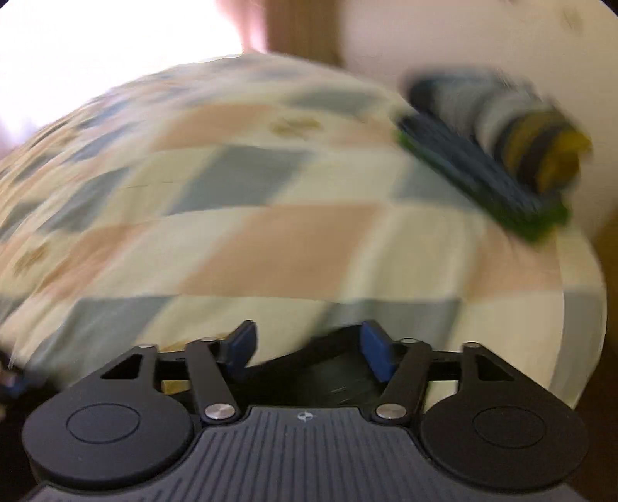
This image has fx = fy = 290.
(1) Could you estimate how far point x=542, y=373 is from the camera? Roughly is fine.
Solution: 18 cm
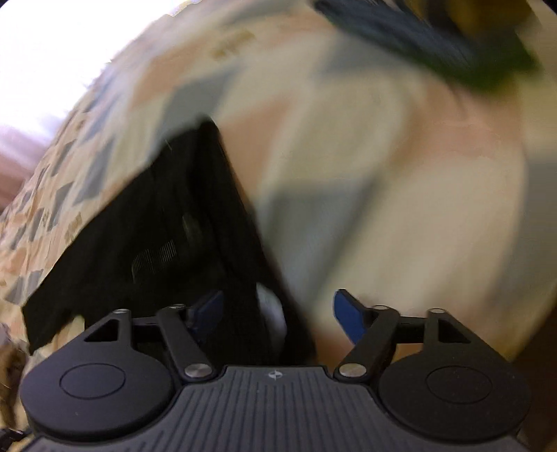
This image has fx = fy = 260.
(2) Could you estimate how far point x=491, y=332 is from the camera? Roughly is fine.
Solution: 12 cm
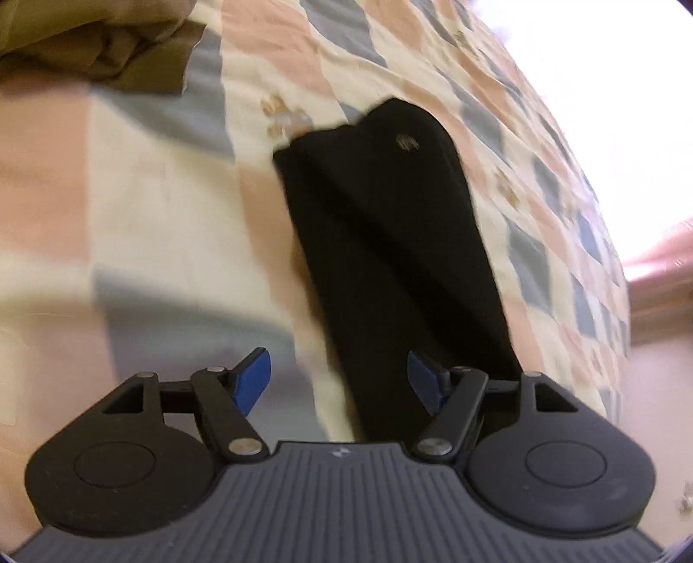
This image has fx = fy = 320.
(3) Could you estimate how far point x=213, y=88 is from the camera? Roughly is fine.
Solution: 22 cm
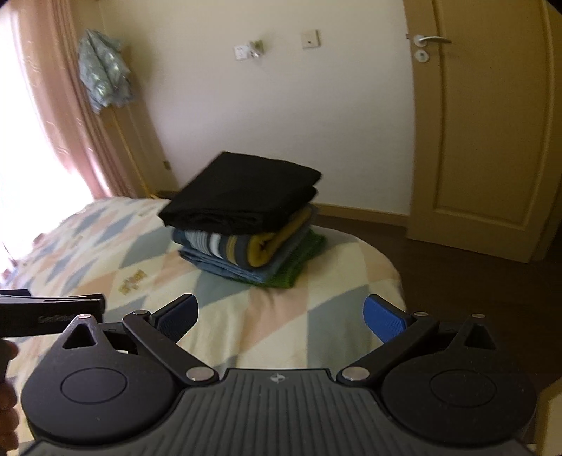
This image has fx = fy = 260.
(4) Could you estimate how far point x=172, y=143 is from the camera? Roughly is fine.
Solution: 175 cm
